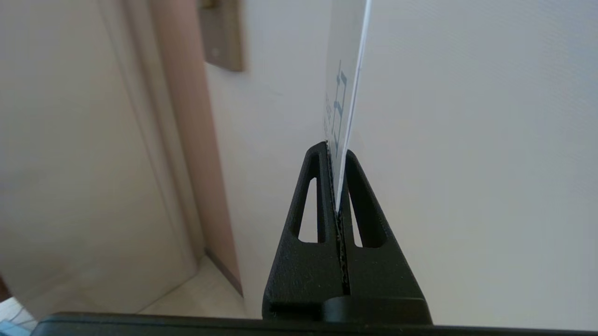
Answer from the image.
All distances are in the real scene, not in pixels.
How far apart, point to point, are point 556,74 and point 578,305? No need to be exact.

17 cm.

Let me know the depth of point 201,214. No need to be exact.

98 cm.

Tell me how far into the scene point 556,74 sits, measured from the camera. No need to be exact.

17 cm.

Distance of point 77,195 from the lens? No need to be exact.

69 cm.

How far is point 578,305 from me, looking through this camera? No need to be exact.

21 cm.

